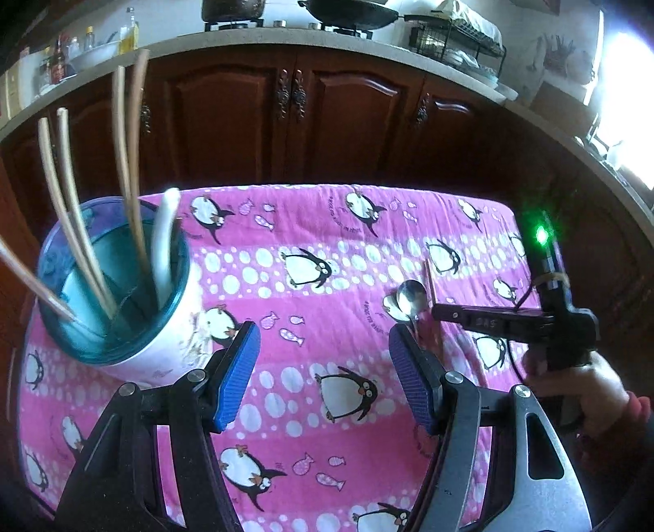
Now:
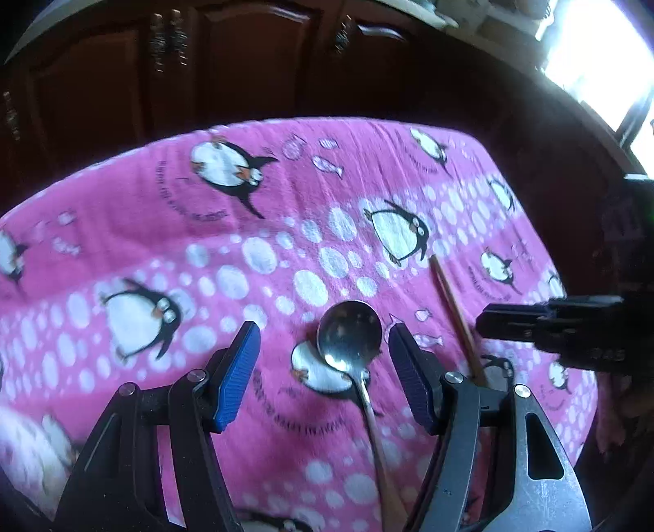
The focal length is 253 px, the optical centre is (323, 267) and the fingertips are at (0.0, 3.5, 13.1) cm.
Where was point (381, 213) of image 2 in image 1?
[434, 246]
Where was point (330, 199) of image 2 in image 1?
[409, 234]
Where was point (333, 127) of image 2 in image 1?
[414, 196]
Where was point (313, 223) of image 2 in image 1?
[400, 244]
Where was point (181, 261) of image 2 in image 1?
[334, 247]
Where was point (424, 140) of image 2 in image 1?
[466, 207]
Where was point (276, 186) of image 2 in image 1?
[384, 222]
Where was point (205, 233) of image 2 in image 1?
[349, 237]
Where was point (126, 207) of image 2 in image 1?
[308, 213]
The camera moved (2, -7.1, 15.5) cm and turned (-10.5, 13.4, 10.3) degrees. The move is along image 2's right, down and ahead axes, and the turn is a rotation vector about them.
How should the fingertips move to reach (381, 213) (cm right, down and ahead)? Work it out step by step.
In image 1: (434, 246)
Lens distortion: too large to triangulate
Estimated depth ≈ 18.6 cm
Right of the camera ≈ 4.4 cm
Down from the camera ≈ -4.1 cm
From the fingertips = (right, down, depth) − fingertips = (4.4, -4.1, 18.6) − (0.0, 3.5, 13.1) = (4.4, -7.6, 5.5) cm
If I closed now, would that point be between the fingertips? no
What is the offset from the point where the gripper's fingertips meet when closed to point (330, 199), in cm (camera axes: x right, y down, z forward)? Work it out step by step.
In image 1: (409, 234)
Lens distortion: too large to triangulate
Estimated depth ≈ 17.1 cm
Right of the camera = (x − centre x) × depth ÷ focal length = (330 − 323) × 17.1 ÷ 253 = 0.5 cm
Down from the camera = (y − centre y) × depth ÷ focal length = (199 − 267) × 17.1 ÷ 253 = -4.6 cm
From the fingertips = (right, down, depth) − fingertips = (0.5, -4.6, 17.1) − (0.0, 3.5, 13.1) = (0.5, -8.1, 4.0) cm
If I closed now, would that point be between the fingertips? no
